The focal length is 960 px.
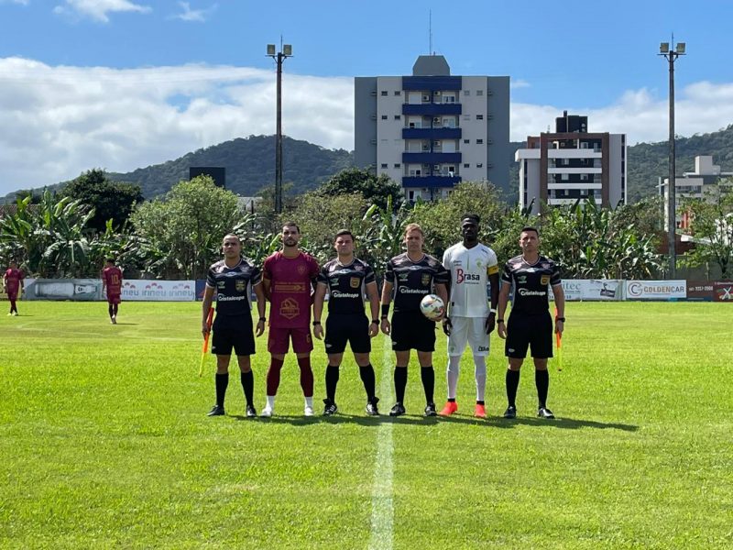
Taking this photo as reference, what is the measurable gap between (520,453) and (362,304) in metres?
2.93

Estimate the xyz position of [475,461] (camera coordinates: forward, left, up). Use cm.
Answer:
(798, -91, -155)

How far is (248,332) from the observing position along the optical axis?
10.6 metres

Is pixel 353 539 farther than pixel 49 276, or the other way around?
pixel 49 276

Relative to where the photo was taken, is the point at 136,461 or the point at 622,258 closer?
the point at 136,461

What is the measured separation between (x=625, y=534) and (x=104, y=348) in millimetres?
15654

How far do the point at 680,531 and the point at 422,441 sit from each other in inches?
130

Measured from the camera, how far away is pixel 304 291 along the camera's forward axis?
34.8 ft

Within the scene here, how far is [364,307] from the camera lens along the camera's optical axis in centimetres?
1080

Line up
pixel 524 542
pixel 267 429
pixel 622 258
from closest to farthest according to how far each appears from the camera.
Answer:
pixel 524 542, pixel 267 429, pixel 622 258

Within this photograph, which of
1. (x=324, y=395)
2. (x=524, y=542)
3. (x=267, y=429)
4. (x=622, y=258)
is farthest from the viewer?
(x=622, y=258)

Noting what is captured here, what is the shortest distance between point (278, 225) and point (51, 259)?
14.4m

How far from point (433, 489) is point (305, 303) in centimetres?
403

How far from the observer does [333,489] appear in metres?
7.04

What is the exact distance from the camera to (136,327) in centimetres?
2725

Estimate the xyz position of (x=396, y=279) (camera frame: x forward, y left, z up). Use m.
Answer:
(10.57, -0.33, -0.05)

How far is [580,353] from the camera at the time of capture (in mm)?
19125

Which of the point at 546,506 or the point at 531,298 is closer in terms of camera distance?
the point at 546,506

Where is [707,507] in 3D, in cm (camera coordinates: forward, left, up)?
(651, -232, -158)

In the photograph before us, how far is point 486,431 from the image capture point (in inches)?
374

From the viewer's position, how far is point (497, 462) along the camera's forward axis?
7.96 metres

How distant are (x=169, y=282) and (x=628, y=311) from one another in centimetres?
2388

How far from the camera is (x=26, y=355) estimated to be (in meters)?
18.2
